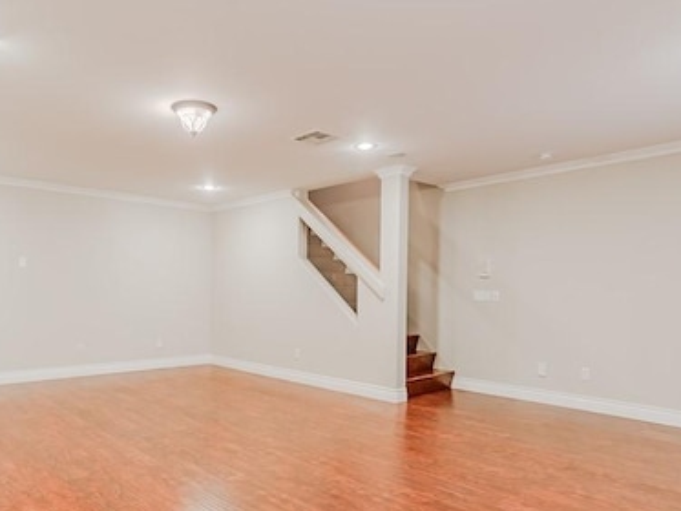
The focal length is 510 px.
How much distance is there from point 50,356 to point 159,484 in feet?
13.4

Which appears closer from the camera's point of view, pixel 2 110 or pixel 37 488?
pixel 37 488

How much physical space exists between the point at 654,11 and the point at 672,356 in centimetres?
350

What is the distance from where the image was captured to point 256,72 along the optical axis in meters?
3.17

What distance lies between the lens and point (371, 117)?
408 centimetres

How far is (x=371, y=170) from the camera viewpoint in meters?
5.88

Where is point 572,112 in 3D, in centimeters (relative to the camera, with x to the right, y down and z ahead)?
(165, -103, 417)

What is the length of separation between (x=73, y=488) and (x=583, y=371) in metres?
4.95

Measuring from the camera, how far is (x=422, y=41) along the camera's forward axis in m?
2.92

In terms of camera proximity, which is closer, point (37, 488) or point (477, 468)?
point (37, 488)

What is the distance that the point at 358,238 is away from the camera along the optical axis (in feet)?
24.7

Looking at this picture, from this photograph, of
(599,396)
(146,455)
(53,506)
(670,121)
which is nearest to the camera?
(53,506)

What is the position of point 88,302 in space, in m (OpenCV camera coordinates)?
(-3.42, 0.62, 6.43)

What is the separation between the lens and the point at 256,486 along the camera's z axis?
2.97m

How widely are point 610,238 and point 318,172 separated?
3.02 meters

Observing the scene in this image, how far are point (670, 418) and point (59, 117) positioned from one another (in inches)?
233

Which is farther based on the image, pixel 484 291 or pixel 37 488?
pixel 484 291

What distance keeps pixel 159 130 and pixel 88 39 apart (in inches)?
61.4

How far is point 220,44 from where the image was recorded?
110 inches

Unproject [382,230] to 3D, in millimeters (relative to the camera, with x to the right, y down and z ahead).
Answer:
(417, -254, 5848)

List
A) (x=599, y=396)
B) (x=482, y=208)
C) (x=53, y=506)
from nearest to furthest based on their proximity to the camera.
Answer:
(x=53, y=506) < (x=599, y=396) < (x=482, y=208)

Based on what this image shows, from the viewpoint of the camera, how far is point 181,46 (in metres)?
2.79

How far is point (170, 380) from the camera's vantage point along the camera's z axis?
620cm
